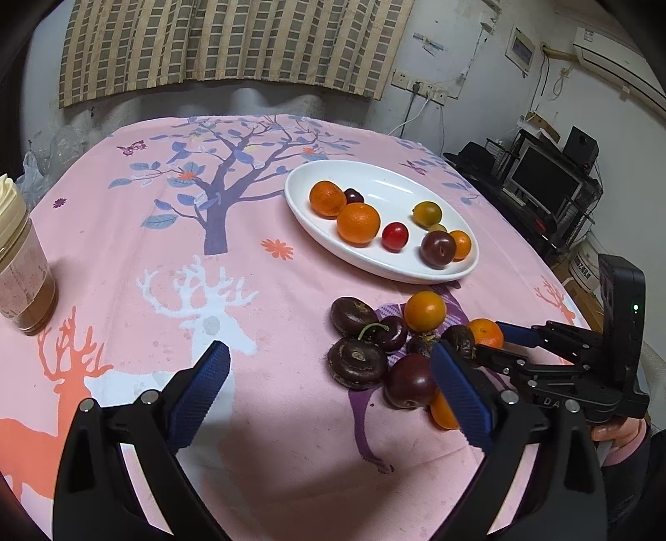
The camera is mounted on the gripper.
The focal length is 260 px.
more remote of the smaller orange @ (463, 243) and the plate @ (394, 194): the plate
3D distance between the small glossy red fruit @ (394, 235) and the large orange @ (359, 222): 4.2 centimetres
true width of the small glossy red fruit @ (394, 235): 2.9 centimetres
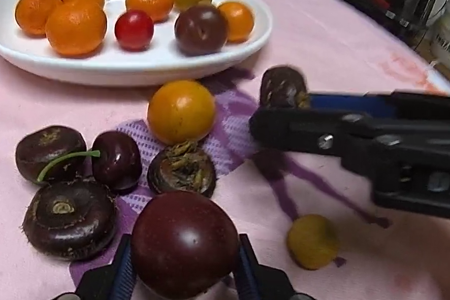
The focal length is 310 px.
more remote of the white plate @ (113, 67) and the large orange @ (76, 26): the large orange
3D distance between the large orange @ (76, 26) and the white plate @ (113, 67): 6.2 centimetres
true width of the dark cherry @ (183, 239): 3.9 centimetres
